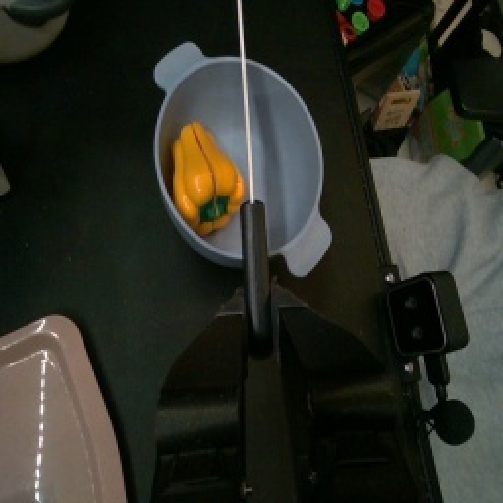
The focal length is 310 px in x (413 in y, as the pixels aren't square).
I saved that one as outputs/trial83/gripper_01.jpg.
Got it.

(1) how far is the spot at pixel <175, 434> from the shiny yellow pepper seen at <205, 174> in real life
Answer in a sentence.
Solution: The segment joining the shiny yellow pepper seen at <205, 174> and the spot at pixel <175, 434> has a length of 14.8 centimetres.
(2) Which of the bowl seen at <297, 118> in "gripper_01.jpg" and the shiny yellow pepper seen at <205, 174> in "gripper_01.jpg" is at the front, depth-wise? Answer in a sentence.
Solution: Out of the bowl seen at <297, 118> in "gripper_01.jpg" and the shiny yellow pepper seen at <205, 174> in "gripper_01.jpg", closest to the camera is the shiny yellow pepper.
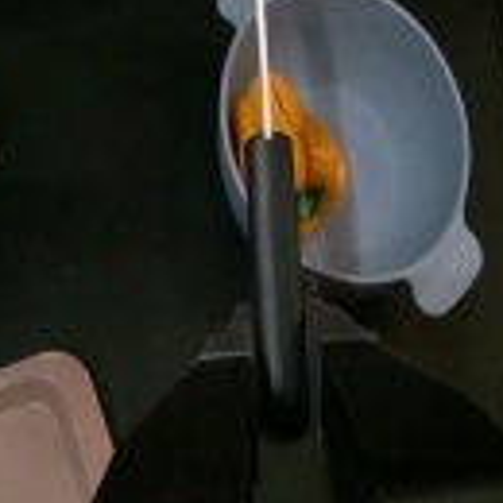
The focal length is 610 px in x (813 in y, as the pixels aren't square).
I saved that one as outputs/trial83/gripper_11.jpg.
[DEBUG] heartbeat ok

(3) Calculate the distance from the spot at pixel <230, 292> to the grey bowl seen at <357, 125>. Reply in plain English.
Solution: Straight-line distance, the spot at pixel <230, 292> to the grey bowl seen at <357, 125>: 9.4 centimetres.
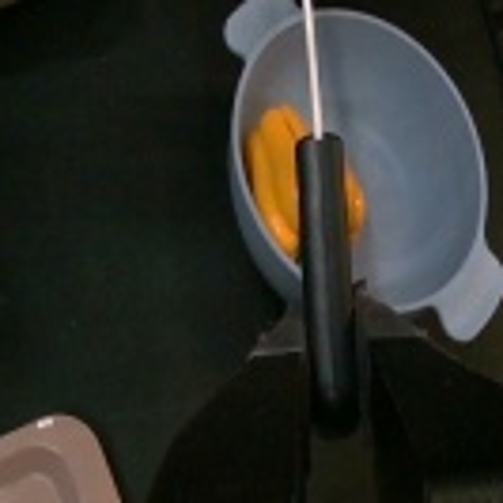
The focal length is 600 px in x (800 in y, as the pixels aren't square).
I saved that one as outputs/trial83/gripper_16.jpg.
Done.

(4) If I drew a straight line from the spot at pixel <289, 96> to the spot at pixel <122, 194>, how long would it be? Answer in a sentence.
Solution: A straight line from the spot at pixel <289, 96> to the spot at pixel <122, 194> would be 8.4 centimetres long.
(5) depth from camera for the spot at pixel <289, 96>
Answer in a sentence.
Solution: Looking through the camera, the spot at pixel <289, 96> is about 27.8 centimetres away.
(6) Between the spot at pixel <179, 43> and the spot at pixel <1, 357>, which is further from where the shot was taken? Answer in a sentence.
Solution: From the camera's viewpoint, the farther of the spot at pixel <1, 357> and the spot at pixel <179, 43> is the spot at pixel <179, 43>.
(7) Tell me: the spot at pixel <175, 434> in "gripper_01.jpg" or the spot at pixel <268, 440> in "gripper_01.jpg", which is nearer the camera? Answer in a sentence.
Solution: Weighing the spot at pixel <175, 434> in "gripper_01.jpg" against the spot at pixel <268, 440> in "gripper_01.jpg" for camera distance, the nearer is the spot at pixel <175, 434> in "gripper_01.jpg".
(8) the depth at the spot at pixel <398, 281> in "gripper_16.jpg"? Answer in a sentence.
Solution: The z-distance from the camera to the spot at pixel <398, 281> in "gripper_16.jpg" is 27.2 centimetres.
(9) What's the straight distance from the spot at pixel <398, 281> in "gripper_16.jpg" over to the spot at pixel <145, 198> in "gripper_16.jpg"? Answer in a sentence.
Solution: Going straight from the spot at pixel <398, 281> in "gripper_16.jpg" to the spot at pixel <145, 198> in "gripper_16.jpg" covers 12.1 centimetres.
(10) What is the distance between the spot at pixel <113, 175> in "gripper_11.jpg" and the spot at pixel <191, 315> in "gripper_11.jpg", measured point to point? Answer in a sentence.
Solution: The direct distance between the spot at pixel <113, 175> in "gripper_11.jpg" and the spot at pixel <191, 315> in "gripper_11.jpg" works out to 6.3 centimetres.
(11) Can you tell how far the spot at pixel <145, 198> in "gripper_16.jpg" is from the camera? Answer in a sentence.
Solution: The range from the camera to the spot at pixel <145, 198> in "gripper_16.jpg" is 28.0 centimetres.
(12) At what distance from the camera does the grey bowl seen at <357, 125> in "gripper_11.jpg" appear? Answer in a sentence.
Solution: Seen from the camera, the grey bowl seen at <357, 125> in "gripper_11.jpg" lies at a depth of 31.2 centimetres.
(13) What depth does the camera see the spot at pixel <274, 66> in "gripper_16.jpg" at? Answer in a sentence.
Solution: The range from the camera to the spot at pixel <274, 66> in "gripper_16.jpg" is 26.5 centimetres.
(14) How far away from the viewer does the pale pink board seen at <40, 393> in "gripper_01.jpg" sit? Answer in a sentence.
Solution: Judging by eye, the pale pink board seen at <40, 393> in "gripper_01.jpg" is 19.3 centimetres from the camera.
